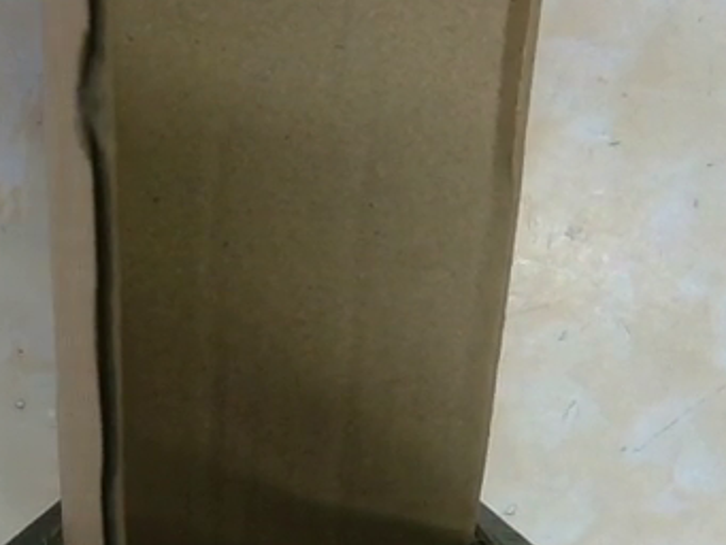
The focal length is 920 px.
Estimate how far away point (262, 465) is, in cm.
10.5
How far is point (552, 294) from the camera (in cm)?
19.9
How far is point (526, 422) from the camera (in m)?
0.209
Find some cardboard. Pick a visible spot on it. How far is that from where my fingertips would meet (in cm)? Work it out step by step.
Where the fingertips would meet: at (270, 513), depth: about 14.9 cm
Cardboard: at (290, 96), depth: about 9.2 cm
Ahead = object depth - fingertip depth = 9.2 - 14.9 = -5.7 cm
Right of the fingertips: about 0.2 cm
Down from the fingertips: about -4.9 cm
Straight-line distance = sqrt(ahead^2 + right^2 + down^2) = sqrt((-5.7)^2 + 0.2^2 + (-4.9)^2) = 7.5 cm
